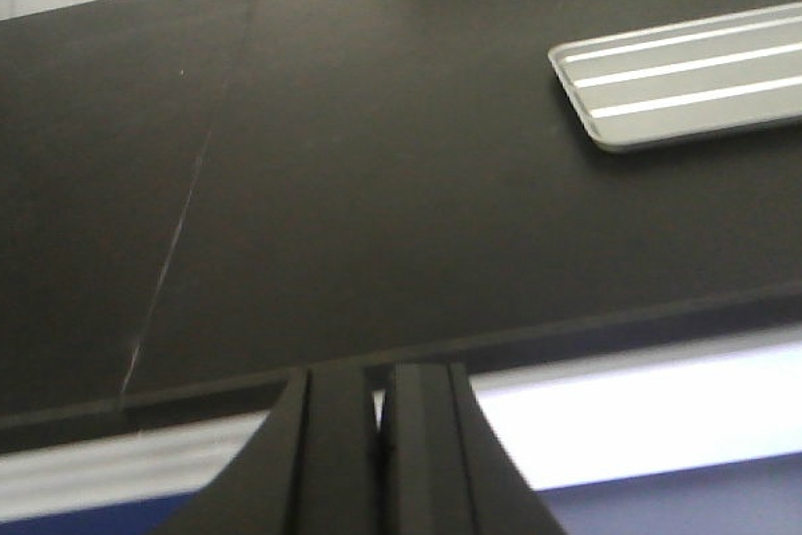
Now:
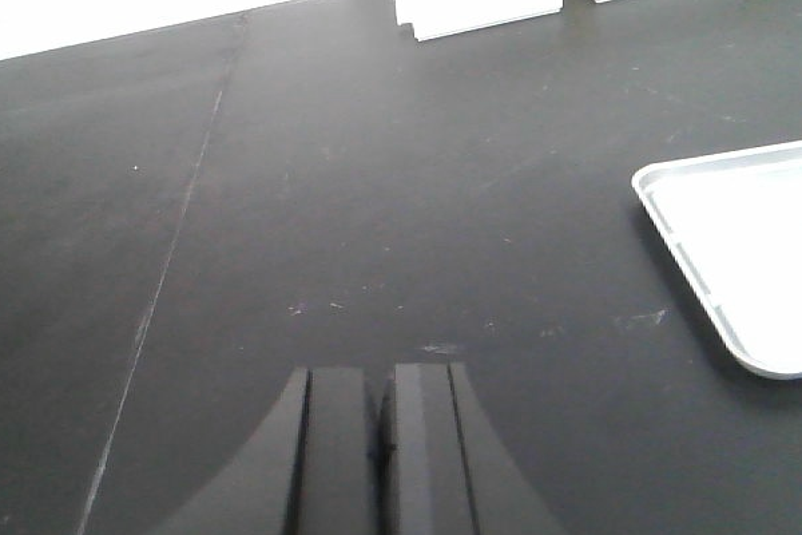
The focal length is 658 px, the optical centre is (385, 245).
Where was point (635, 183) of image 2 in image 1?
[551, 57]
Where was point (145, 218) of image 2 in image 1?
[192, 101]
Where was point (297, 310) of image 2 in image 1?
[308, 144]
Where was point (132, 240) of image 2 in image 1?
[184, 113]
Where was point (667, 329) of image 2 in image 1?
[557, 136]
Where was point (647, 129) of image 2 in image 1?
[570, 29]
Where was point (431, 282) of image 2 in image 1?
[402, 123]
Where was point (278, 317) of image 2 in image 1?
[295, 148]
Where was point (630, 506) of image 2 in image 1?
[513, 216]
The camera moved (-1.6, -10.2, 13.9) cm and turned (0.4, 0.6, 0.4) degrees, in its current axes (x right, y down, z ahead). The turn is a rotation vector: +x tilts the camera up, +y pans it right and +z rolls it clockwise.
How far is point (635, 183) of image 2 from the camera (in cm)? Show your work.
Match in image 1: (551, 57)
Lens distortion: small
Corrected for the turn = (551, 57) rotated by (-0.4, -0.6, -0.4) degrees = (542, 61)
Disparity in y = 61 - 183 = -122 px
Pixels from centre = 61 - 245 = -184 px
Depth = (focal length * move down - pixels from centre * move ahead) / disparity = (658 * (-10.2) - (-184) * 13.9) / (-122) = (-6711.6 - (-2557.6)) / (-122) = -4154 / (-122) = 34.0 cm
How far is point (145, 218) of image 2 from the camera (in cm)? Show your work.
Match in image 1: (192, 101)
Lens distortion: small
Corrected for the turn = (192, 101) rotated by (-0.4, -0.6, -0.4) degrees = (184, 107)
Disparity in y = 107 - 218 = -111 px
Pixels from centre = 107 - 245 = -138 px
Depth = (focal length * move down - pixels from centre * move ahead) / disparity = (658 * (-10.2) - (-138) * 13.9) / (-111) = (-6711.6 - (-1918.2)) / (-111) = -4793.4 / (-111) = 43.2 cm
